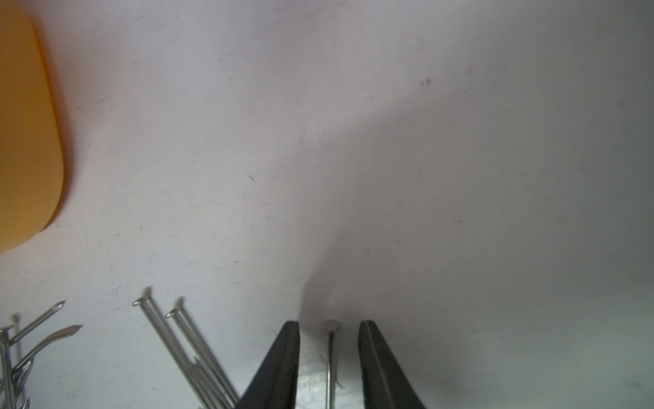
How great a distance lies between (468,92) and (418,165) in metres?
0.033

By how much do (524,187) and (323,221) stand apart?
8.0cm

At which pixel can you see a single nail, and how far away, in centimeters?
[331, 350], 10.0 centimeters

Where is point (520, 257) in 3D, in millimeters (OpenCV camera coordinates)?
(74, 20, 88)

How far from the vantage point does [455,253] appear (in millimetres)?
92

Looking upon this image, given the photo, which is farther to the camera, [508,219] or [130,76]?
[130,76]

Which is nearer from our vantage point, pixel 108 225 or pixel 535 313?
pixel 535 313

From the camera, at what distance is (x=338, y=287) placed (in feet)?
0.329

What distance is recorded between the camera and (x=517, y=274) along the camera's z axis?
0.289ft

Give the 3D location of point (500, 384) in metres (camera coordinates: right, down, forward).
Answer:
(0.067, 0.066, 0.088)

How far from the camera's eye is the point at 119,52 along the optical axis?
12.3 centimetres

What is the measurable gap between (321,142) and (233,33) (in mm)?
68

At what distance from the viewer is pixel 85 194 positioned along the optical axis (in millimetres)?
126

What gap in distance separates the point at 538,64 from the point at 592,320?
0.091 meters

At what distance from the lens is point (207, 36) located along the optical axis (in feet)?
0.373

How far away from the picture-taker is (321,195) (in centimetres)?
10.2

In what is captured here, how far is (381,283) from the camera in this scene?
9.7 cm
